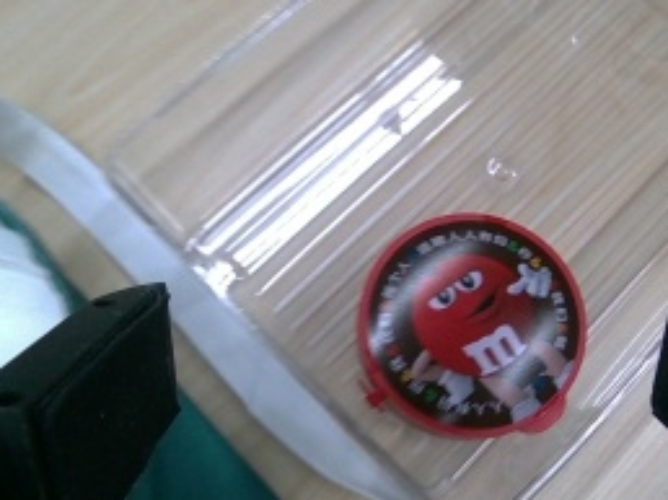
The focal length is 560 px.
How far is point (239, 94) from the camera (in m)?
0.262
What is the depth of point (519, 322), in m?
0.156
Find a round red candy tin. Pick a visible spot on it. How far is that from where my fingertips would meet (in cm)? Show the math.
Where the fingertips would meet: pixel (425, 321), depth ~ 11.2 cm
Round red candy tin: pixel (472, 306), depth ~ 15.7 cm
Forward = object depth - fingertip depth = 15.7 - 11.2 = 4.5 cm
Right of the fingertips ~ 1.7 cm
Down from the fingertips ~ -0.3 cm
Distance = sqrt(forward**2 + right**2 + down**2) = sqrt(4.5**2 + 1.7**2 + (-0.3)**2) = 4.8 cm
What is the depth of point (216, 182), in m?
0.251
